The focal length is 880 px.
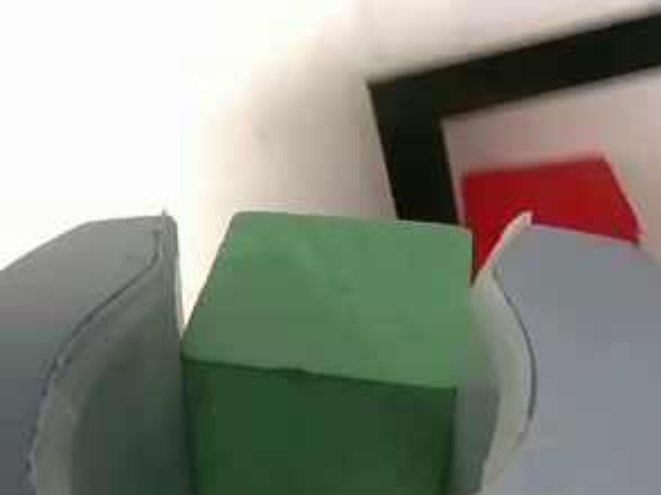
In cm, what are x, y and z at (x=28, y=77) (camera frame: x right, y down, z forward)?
(-8.9, -5.1, 25.3)

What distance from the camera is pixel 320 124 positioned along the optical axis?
262 millimetres

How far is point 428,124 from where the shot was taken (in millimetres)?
263

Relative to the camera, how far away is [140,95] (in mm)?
257

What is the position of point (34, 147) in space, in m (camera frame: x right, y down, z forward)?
(-0.092, -0.031, 0.265)

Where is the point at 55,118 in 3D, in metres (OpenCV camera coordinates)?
(-0.083, -0.039, 0.259)

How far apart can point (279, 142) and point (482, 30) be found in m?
0.063

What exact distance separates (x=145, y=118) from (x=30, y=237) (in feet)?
0.199

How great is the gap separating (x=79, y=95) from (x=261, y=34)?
5.7 cm

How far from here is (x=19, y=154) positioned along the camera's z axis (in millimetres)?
266

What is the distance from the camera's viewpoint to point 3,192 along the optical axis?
0.273 metres

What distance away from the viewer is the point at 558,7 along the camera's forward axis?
24.6 centimetres

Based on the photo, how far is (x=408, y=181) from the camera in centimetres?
27.2

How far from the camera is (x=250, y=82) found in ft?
0.837

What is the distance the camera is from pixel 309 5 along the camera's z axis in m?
0.244
